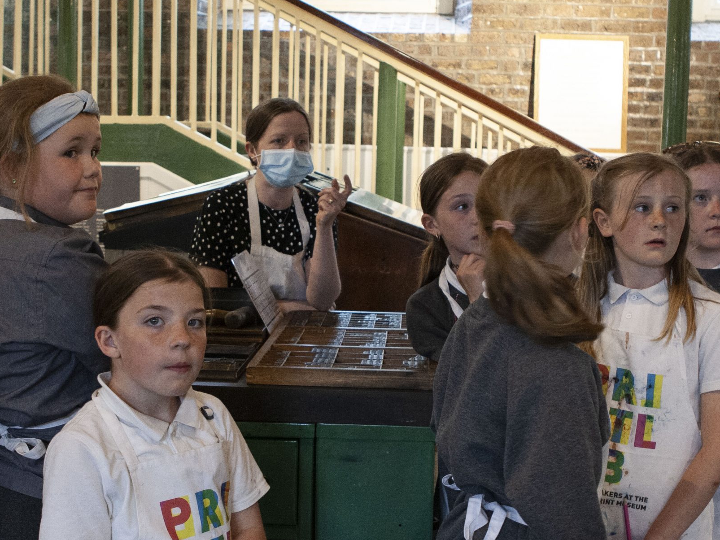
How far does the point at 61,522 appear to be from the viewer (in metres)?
1.32

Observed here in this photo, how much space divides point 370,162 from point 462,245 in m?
4.69

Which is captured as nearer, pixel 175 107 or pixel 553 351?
pixel 553 351

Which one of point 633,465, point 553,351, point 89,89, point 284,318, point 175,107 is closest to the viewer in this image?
point 553,351

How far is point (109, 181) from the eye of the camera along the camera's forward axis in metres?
5.30

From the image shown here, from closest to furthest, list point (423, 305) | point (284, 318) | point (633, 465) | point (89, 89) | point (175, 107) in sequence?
point (633, 465) → point (423, 305) → point (284, 318) → point (175, 107) → point (89, 89)

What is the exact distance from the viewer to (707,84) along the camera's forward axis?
7.78 m

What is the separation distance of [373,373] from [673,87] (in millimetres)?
1956

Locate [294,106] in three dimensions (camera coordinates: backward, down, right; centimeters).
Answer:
(-276, -47, -19)

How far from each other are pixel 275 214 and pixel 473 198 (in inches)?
33.3

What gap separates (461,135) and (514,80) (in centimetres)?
77

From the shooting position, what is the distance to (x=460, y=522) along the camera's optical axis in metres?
1.42

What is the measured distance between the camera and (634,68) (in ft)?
24.6

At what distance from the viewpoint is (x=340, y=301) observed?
392 centimetres

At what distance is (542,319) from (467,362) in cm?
16

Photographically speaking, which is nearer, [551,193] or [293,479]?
[551,193]

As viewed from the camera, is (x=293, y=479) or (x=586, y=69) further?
(x=586, y=69)

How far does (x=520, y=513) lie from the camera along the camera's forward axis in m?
1.31

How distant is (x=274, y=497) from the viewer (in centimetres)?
185

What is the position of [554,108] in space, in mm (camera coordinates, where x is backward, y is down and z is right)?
(-7443, -1245, 1500)

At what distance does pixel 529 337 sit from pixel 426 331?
0.62m

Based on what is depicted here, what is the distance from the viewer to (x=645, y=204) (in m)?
1.69

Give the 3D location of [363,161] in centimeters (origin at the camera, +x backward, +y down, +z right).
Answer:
(-668, -76, 2)
